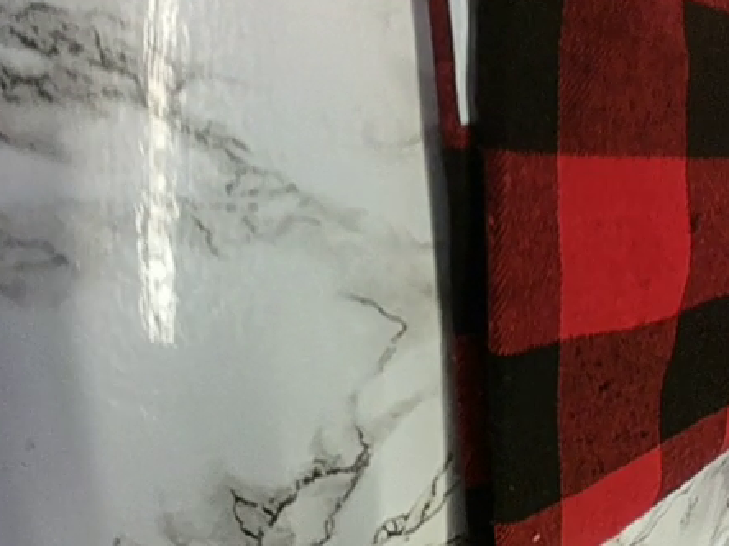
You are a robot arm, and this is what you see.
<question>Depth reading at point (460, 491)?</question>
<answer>12.6 cm</answer>
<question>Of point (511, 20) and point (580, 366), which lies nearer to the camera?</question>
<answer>point (511, 20)</answer>
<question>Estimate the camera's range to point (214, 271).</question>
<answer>9.1 cm</answer>
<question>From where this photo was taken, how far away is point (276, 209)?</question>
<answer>9.5 cm</answer>
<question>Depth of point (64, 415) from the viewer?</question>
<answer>8.0 cm</answer>
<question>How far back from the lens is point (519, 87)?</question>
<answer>9.6 cm</answer>
